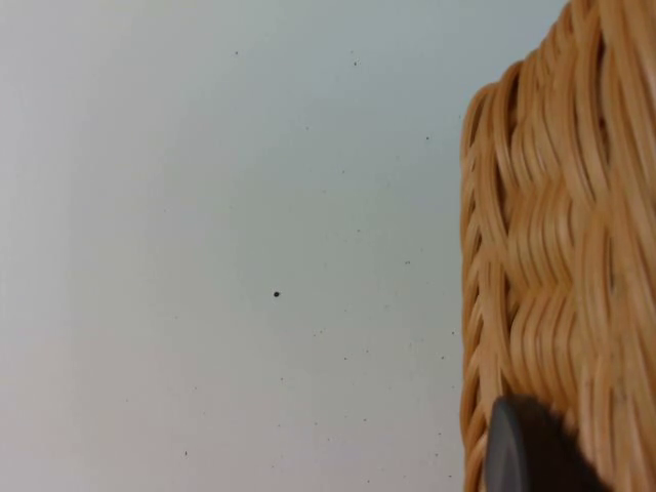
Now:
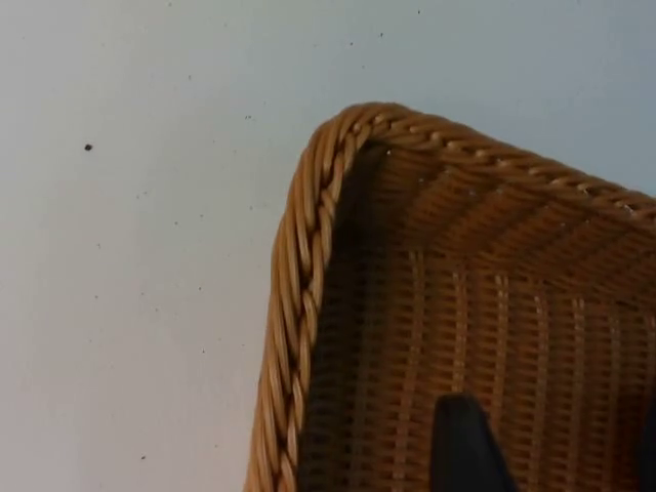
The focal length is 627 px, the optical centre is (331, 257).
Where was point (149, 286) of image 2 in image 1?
[320, 417]
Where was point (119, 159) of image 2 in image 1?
[298, 302]
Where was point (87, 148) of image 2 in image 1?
[274, 294]
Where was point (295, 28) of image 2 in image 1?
[446, 182]
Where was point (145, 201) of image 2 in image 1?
[318, 339]
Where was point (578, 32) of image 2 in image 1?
out of view
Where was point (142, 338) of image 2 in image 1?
[314, 466]
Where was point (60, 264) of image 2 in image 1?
[249, 396]
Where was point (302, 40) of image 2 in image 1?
[452, 192]
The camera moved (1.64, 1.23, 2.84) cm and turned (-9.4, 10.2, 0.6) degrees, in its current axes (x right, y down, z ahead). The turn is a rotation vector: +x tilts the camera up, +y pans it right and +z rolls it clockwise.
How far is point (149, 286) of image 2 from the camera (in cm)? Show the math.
Match in image 1: (320, 417)
Lens distortion: small
With the camera's turn undone = (320, 417) rotated by (9.4, -10.2, -0.6) degrees = (210, 313)
Parallax in x = 210 − 149 = 61 px
Pixels from centre = 210 − 331 = -121 px
Depth = (focal length × move right − pixels from centre × move ahead) / parallax = (627 × 1.64 − (-121) × 2.84) / 61 = (1028.28 − (-343.64)) / 61 = 1371.92 / 61 = 22.5 cm
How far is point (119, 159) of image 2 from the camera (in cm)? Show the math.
Match in image 1: (298, 302)
Lens distortion: small
With the camera's turn undone = (298, 302) rotated by (9.4, -10.2, -0.6) degrees = (183, 199)
Parallax in x = 183 − 119 = 64 px
Pixels from centre = 183 − 331 = -148 px
Depth = (focal length × move right − pixels from centre × move ahead) / parallax = (627 × 1.64 − (-148) × 2.84) / 64 = (1028.28 − (-420.32)) / 64 = 1448.6 / 64 = 22.6 cm
